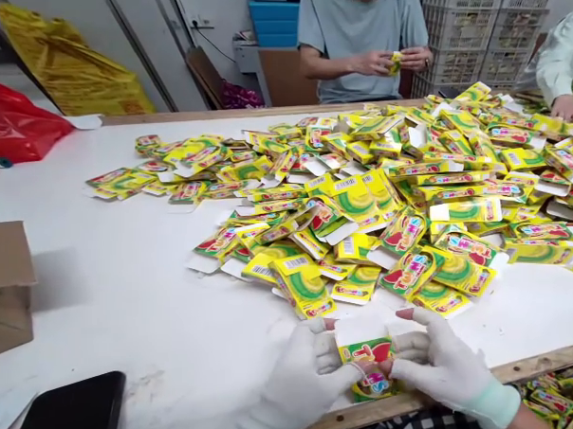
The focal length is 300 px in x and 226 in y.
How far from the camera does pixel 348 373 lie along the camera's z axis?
25.3 centimetres

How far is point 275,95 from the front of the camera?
2595 millimetres

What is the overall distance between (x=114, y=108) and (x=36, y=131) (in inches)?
61.09

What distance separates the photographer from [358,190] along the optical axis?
46.9 cm

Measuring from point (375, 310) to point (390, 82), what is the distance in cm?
141.3

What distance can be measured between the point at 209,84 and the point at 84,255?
226.0 centimetres

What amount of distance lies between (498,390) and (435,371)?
58 mm

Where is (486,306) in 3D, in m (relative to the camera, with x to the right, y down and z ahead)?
(0.271, 0.165, 0.339)

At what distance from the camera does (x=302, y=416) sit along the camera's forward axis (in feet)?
0.734

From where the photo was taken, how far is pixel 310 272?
40.8 cm

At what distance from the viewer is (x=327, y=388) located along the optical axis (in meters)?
0.239

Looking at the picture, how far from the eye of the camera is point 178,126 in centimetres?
113.6

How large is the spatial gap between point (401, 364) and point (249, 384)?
0.621 ft

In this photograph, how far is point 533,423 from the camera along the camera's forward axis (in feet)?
0.556

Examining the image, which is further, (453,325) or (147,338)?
(147,338)

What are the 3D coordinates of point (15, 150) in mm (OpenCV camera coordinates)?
(-613, -183, 1000)

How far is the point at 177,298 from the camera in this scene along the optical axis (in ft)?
1.580

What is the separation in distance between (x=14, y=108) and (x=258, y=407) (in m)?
1.103

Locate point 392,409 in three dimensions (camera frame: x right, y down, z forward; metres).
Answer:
(0.100, 0.259, 0.248)
